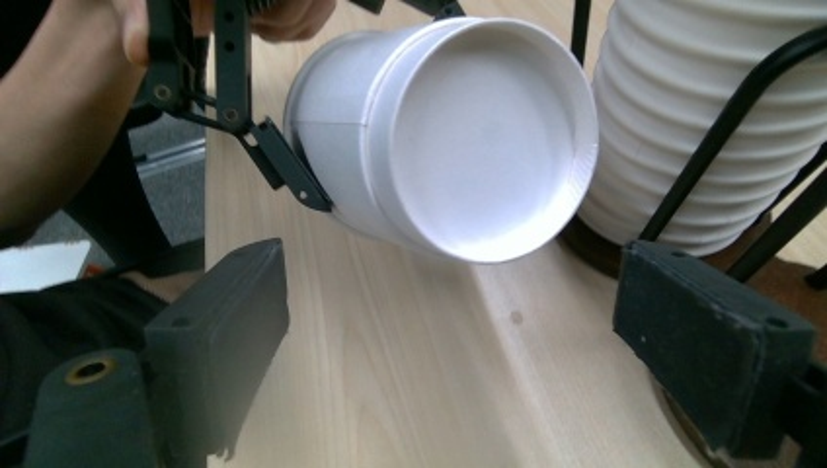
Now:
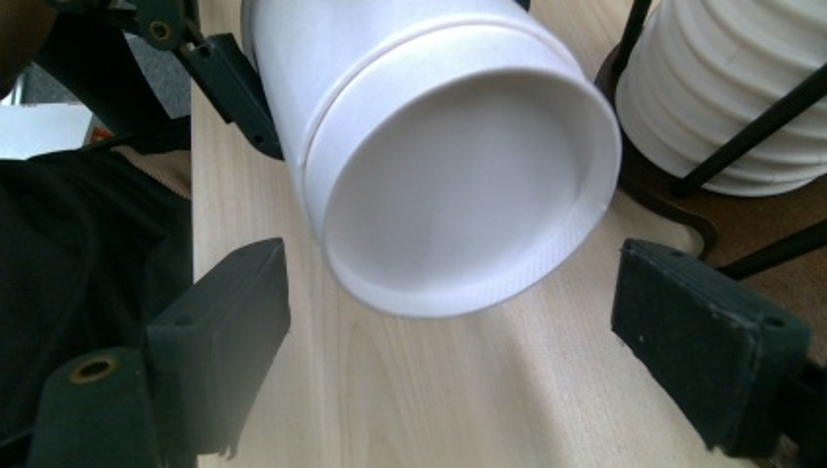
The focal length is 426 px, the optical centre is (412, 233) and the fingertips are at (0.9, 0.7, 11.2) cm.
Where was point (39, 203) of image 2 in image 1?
[53, 328]
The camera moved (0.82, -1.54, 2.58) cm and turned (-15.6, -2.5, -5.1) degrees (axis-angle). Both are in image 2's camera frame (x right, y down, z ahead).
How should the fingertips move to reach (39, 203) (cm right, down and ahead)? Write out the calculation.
Match in image 1: (53, 328)
Lens distortion: small
Without the rotation = (53, 328) rotated by (15.6, 2.5, 5.1) degrees = (86, 180)
Parallax in x = 86 - 39 = 47 px
Pixels from centre = 86 - 412 = -326 px
Depth = (focal length * move right - pixels from centre * move ahead) / parallax = (426 * 0.82 - (-326) * 2.58) / 47 = (349.32 - (-841.08)) / 47 = 1190.4 / 47 = 25.3 cm
Right of the camera ≈ -22.4 cm
Down from the camera ≈ -1.8 cm
Offset = (right, down, depth) - fingertips = (-22.4, -1.8, 25.3) - (0.9, 0.7, 11.2) = (-23.3, -2.5, 14.1) cm
Would the fingertips close on that exact spot? no
